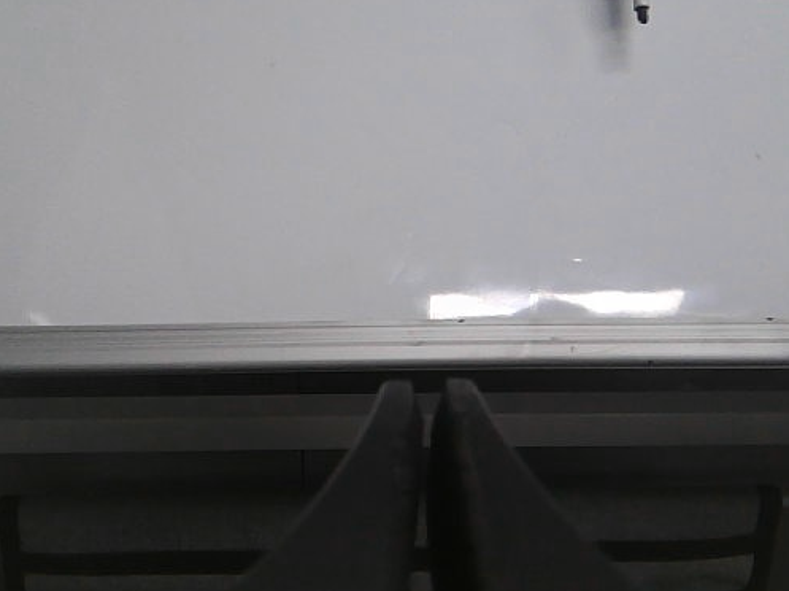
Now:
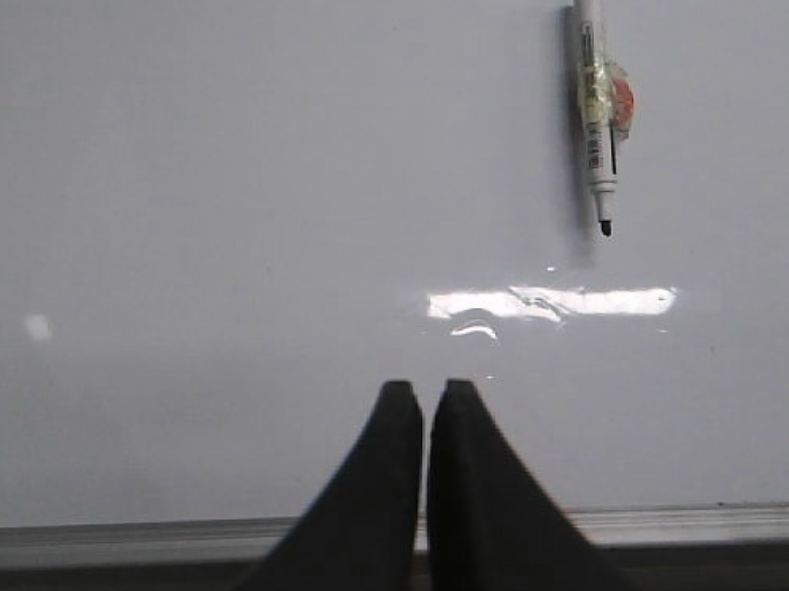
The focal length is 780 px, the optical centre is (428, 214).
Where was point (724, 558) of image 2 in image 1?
[773, 382]
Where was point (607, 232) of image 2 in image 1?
[644, 20]
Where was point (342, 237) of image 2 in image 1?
[352, 30]
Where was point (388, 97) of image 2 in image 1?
out of view
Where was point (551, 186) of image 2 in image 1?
out of view
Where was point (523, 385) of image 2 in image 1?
[549, 189]
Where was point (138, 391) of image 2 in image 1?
[128, 183]
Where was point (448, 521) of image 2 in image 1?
on the gripper
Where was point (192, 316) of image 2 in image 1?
[188, 107]
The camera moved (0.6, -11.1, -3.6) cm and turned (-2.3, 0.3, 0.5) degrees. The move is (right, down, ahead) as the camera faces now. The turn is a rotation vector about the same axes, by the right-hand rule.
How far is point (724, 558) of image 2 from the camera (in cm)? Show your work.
In image 1: (773, 382)
Lens distortion: small
With the camera's turn undone = (773, 382) rotated by (2.3, -0.3, -0.5) degrees = (767, 346)
Parallax in y = 346 - 558 = -212 px
Pixels from centre = 346 - 214 = 132 px
Depth = (focal length × move down - pixels from centre × move ahead) / parallax = (780 × (-11.1) - 132 × (-3.6)) / (-212) = (-8658 - (-475.2)) / (-212) = -8182.8 / (-212) = 38.6 cm
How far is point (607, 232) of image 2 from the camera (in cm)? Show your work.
In image 1: (644, 20)
Lens distortion: small
With the camera's turn undone = (644, 20) rotated by (2.3, -0.3, -0.5) degrees = (640, -15)
Parallax in y = -15 - 232 = -247 px
Pixels from centre = -15 - 214 = -229 px
Depth = (focal length × move down - pixels from centre × move ahead) / parallax = (780 × (-11.1) - (-229) × (-3.6)) / (-247) = (-8658 - 824.4) / (-247) = -9482.4 / (-247) = 38.4 cm
